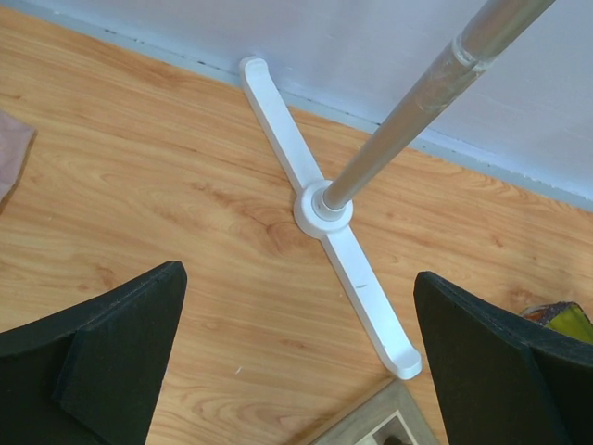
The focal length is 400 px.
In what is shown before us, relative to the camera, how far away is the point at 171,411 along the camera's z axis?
0.338 m

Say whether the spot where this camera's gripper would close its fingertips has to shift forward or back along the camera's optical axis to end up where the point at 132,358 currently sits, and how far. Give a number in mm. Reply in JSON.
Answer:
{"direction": "back", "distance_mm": 43}

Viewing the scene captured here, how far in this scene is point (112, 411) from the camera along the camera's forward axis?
0.315 ft

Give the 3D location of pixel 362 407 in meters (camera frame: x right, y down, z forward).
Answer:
(0.060, 0.168, 0.359)

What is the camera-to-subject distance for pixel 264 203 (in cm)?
42.1

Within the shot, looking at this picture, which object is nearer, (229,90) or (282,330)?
(282,330)

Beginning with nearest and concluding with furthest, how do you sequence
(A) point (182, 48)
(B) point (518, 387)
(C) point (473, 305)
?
(B) point (518, 387), (C) point (473, 305), (A) point (182, 48)

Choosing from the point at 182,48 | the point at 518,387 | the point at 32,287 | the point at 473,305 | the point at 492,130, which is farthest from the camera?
the point at 492,130

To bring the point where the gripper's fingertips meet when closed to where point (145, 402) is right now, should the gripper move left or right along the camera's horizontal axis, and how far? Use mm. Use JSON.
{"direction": "left", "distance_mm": 44}

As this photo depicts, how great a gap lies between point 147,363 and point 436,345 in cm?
8.7

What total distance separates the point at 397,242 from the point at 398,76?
7.16 inches

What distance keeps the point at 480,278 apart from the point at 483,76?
0.225 metres

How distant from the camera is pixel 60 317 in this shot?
93 mm

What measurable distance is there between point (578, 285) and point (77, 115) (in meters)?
0.619

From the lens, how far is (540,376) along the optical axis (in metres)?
0.069

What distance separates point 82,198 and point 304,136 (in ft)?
0.779

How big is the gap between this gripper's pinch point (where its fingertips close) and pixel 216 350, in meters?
0.246

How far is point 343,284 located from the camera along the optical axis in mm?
411

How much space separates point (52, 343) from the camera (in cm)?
7.4

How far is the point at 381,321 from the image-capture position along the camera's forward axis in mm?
394

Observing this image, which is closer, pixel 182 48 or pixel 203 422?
pixel 203 422

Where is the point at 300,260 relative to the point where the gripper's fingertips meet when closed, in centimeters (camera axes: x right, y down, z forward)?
(0.4, 1.9, 26.3)

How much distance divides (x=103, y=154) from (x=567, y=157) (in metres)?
0.546

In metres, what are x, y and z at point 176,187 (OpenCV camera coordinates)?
(-0.119, -0.034, 0.400)

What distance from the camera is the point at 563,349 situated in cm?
7.5

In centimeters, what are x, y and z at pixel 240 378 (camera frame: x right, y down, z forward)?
(-5.1, 14.2, 36.1)

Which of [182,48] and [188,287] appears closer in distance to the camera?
[188,287]
